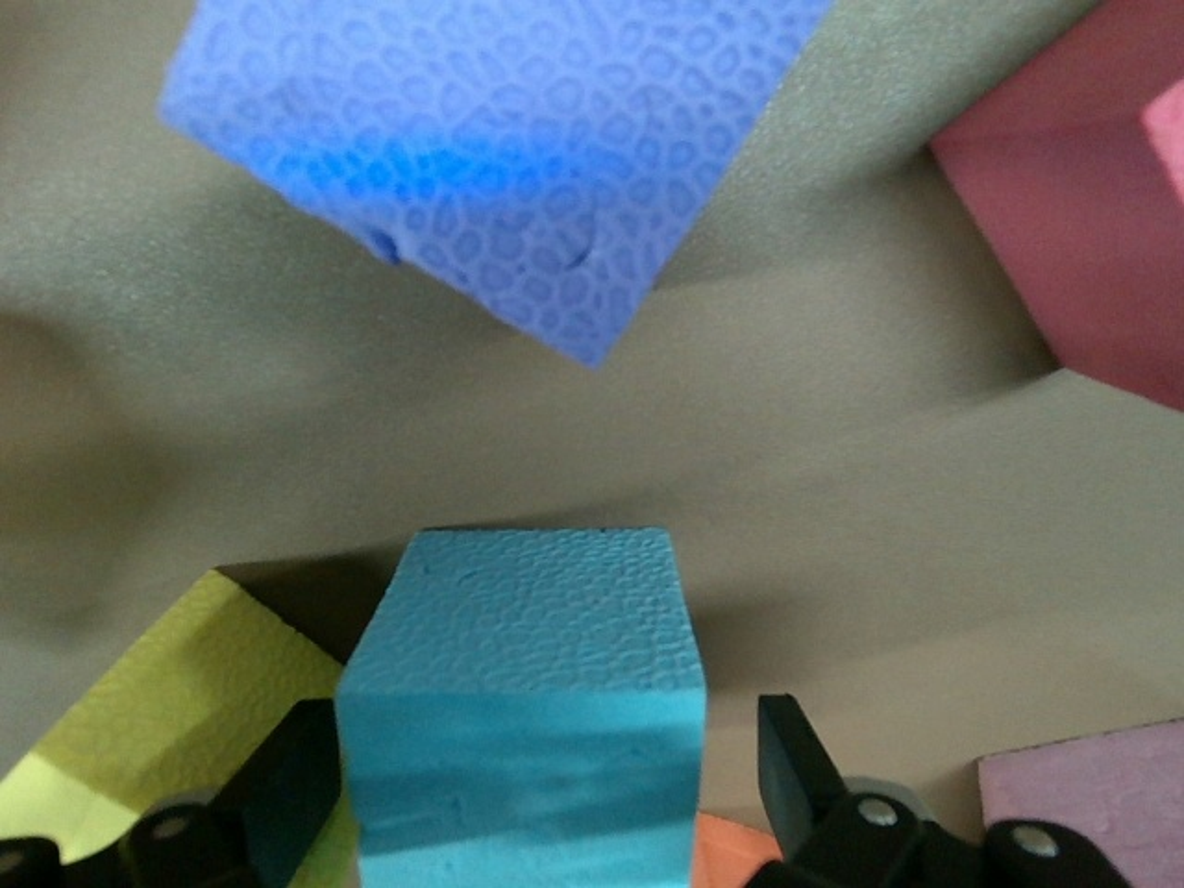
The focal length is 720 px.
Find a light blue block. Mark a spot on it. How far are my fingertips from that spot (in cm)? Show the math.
Where the fingertips would meet: pixel (548, 707), depth ≈ 16.4 cm
Light blue block: pixel (524, 692), depth ≈ 11.2 cm
Forward = object depth − fingertip depth = 11.2 − 16.4 = -5.2 cm
Right of the fingertips ≈ 0.0 cm
Down from the fingertips ≈ -2.1 cm
Distance = √(forward² + right² + down²) = √((-5.2)² + 0.0² + (-2.1)²) = 5.6 cm
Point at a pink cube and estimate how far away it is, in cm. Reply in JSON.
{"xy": [1066, 161], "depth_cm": 10.3}
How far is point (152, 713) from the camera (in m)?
0.132
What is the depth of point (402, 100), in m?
0.079
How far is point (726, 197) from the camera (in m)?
0.142
